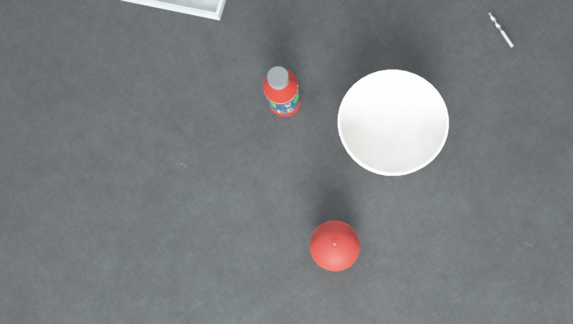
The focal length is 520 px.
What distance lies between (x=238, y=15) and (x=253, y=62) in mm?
90

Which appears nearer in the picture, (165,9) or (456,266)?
(456,266)

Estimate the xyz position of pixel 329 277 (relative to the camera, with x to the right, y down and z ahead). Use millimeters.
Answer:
(64, 173, 776)

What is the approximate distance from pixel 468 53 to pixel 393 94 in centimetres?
14.4

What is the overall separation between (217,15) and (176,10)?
0.076 meters

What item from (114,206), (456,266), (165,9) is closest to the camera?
(456,266)

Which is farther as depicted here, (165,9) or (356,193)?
(165,9)

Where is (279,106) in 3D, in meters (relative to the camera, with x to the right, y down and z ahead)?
(-0.011, -0.083, 0.788)

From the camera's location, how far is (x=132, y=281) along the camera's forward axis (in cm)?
80.2

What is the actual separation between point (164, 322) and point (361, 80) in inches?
18.36

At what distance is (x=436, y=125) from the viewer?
77.0 centimetres

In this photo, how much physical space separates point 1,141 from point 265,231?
47.2cm

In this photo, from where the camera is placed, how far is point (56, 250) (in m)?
0.823

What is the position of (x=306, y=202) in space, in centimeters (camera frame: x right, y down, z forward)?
(3.1, 6.2, 80.2)

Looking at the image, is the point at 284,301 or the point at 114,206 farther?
the point at 114,206

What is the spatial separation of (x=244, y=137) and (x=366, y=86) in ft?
0.683

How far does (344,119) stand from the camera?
0.781 meters

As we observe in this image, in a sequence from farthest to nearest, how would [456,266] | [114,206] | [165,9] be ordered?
1. [165,9]
2. [114,206]
3. [456,266]

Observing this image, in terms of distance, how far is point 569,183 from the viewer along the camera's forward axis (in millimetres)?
772

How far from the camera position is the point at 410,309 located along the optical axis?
2.482 ft

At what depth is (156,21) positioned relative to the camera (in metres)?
0.888

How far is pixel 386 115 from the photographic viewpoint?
2.670ft

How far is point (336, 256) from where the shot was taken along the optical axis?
71.9 centimetres
